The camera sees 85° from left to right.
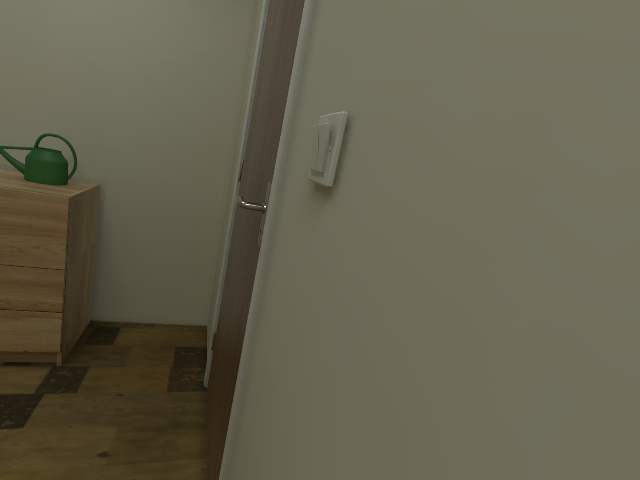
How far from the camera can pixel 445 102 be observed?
23.3 cm

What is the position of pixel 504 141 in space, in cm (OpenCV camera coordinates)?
(9.6, -5.1, 18.2)

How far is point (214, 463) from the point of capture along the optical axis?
108.9cm

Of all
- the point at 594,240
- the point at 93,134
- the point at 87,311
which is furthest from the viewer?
the point at 87,311

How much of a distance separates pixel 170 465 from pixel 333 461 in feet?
4.077

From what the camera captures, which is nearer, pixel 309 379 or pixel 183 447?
pixel 309 379

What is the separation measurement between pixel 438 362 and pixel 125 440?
5.011 ft

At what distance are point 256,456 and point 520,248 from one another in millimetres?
594

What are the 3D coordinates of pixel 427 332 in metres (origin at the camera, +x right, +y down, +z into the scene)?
(0.068, 0.058, 0.220)

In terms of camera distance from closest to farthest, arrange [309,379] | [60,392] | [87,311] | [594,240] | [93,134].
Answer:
[594,240] < [309,379] < [60,392] < [93,134] < [87,311]

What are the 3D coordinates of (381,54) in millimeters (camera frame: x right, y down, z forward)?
(59, -178, 336)

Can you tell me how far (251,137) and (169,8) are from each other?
102.4cm

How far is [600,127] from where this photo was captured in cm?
13.8

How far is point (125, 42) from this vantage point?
5.677 feet

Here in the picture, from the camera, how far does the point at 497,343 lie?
170 mm

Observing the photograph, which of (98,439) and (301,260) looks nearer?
(301,260)

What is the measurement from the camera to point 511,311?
0.165m

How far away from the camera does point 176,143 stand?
6.282 ft

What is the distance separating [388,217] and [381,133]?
0.083 m

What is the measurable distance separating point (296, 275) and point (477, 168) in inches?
13.61

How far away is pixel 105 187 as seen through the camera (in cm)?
187.1

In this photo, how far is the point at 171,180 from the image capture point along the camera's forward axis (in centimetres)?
195.6

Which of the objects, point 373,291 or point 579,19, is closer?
point 579,19
